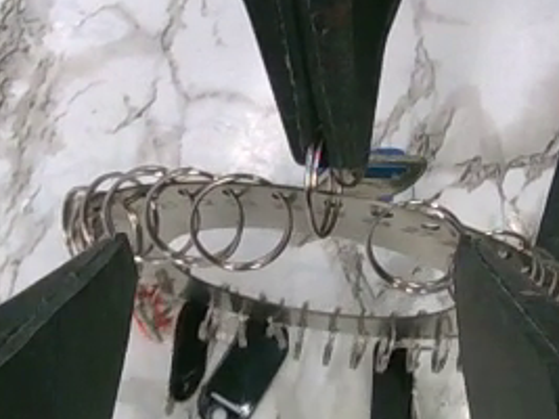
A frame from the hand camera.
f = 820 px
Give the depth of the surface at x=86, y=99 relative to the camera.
The estimated depth of the surface at x=86, y=99 from the camera is 38.3cm.
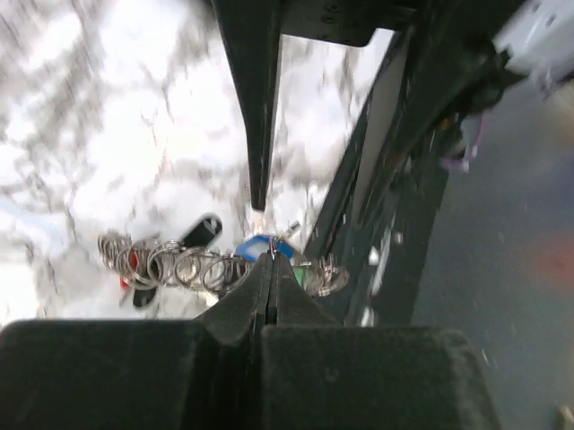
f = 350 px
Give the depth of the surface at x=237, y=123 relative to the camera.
The estimated depth of the surface at x=237, y=123 from the camera is 36.1cm.
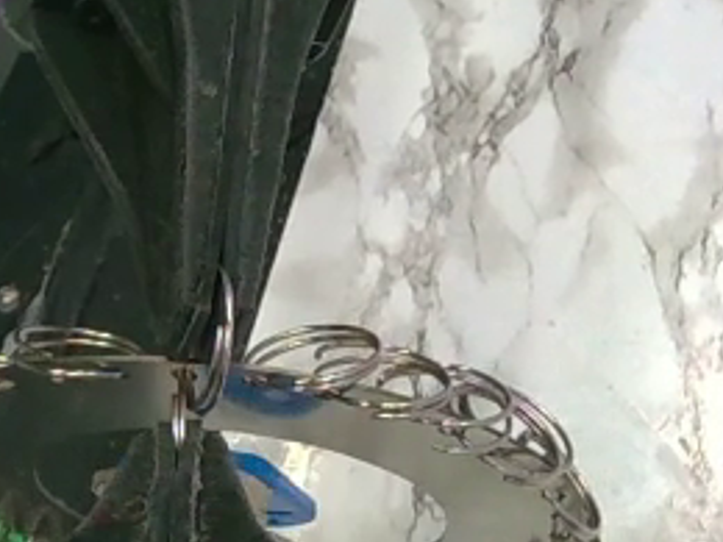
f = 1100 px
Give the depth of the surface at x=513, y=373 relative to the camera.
The estimated depth of the surface at x=513, y=373 from the camera is 41.3cm.
